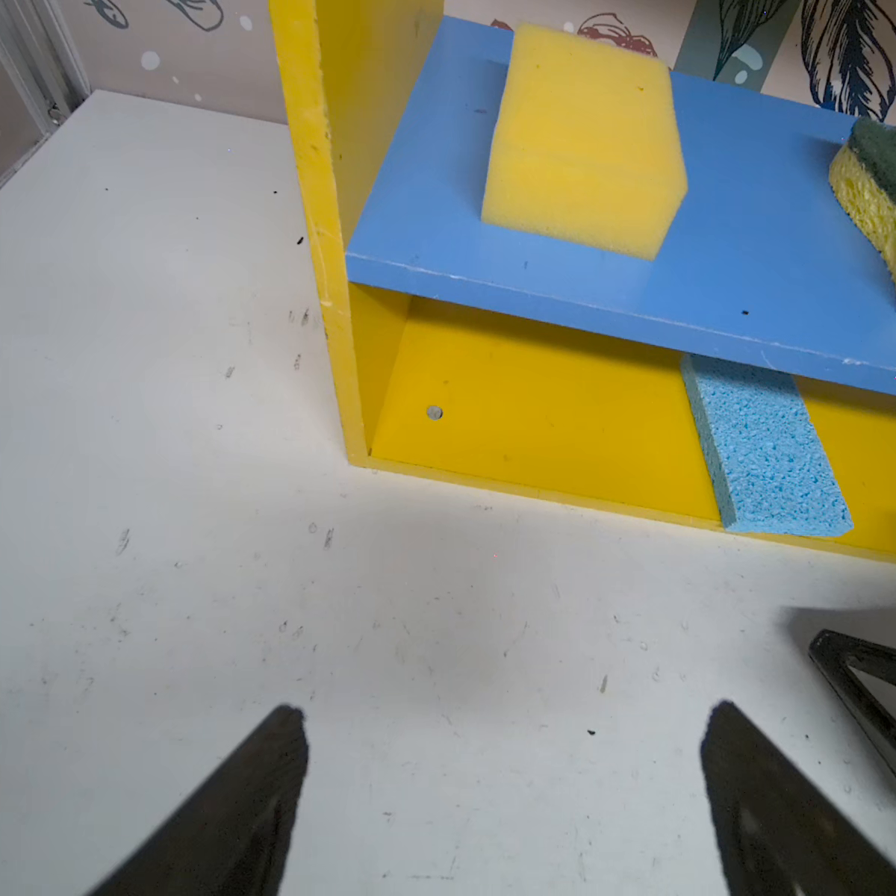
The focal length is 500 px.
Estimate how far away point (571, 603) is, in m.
0.272
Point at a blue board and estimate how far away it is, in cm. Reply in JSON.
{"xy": [764, 287], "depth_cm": 20.4}
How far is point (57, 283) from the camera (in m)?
0.329
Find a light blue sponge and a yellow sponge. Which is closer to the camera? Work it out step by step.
Light blue sponge: at (774, 483), depth ≈ 30.2 cm
Yellow sponge: at (585, 163), depth ≈ 17.7 cm
Depths: 17.7 < 30.2
Closer: yellow sponge
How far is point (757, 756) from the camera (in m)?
0.078
